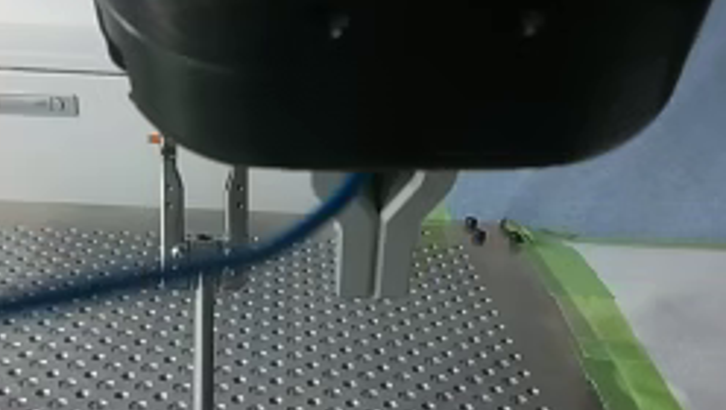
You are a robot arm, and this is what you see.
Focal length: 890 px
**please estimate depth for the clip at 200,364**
34.3 centimeters.

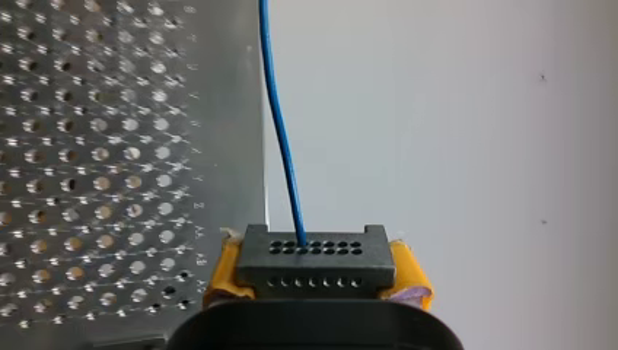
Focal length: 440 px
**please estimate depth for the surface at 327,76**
34.4 centimeters.

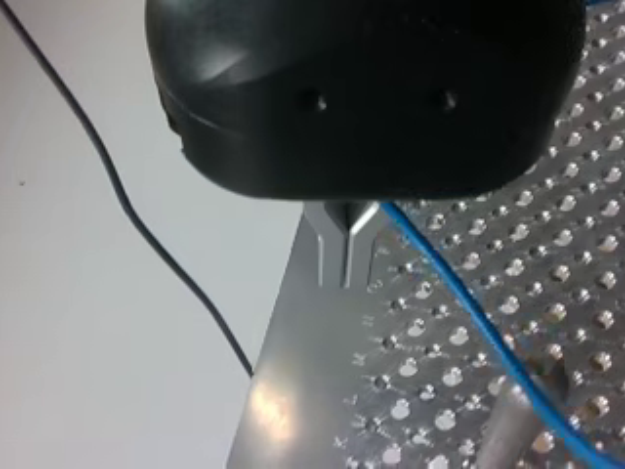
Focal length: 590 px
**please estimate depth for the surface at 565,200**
30.4 centimeters.

